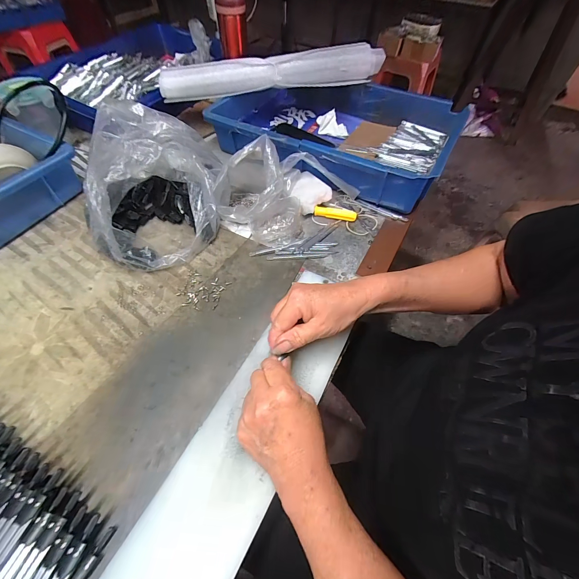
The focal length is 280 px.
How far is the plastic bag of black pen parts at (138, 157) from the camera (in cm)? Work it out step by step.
Endpoints: (149, 107), (149, 272)
Real size: about 24.3 cm
Size in the image = 272 - 107 = 165 px
Distance = focal length * real size / size in the image = 280 * 24.3 / 165 = 41.2 cm
